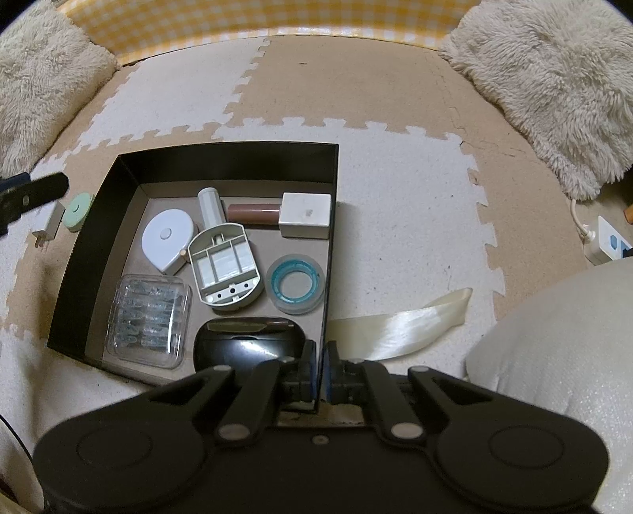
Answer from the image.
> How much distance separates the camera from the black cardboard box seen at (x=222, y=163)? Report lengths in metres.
Approximately 0.218 m
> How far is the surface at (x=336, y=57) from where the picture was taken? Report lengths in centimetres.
Approximately 36.6 cm
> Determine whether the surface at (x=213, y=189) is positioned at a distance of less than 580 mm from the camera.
Yep
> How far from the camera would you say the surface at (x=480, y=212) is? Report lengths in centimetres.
Approximately 25.5 cm
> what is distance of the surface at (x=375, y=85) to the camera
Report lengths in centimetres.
Approximately 33.3 cm
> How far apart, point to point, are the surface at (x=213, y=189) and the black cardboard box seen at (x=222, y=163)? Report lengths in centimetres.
Approximately 2.7 cm
